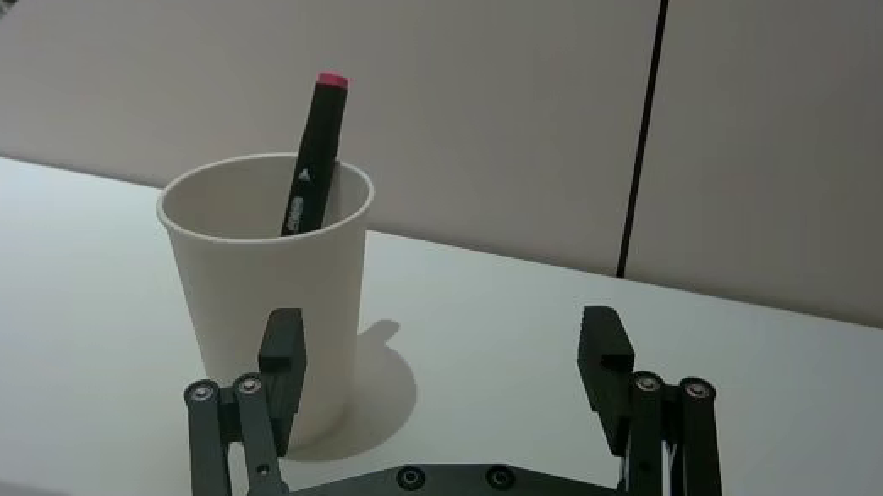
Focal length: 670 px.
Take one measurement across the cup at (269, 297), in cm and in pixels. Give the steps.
Actual size ≈ 7.0 cm
Endpoints: (184, 288), (357, 307)
Size in the image = sqrt((357 - 184)^2 + (307 - 288)^2) = 174 px
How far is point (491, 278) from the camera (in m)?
0.433
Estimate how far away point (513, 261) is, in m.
0.452
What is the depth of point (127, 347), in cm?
35.9
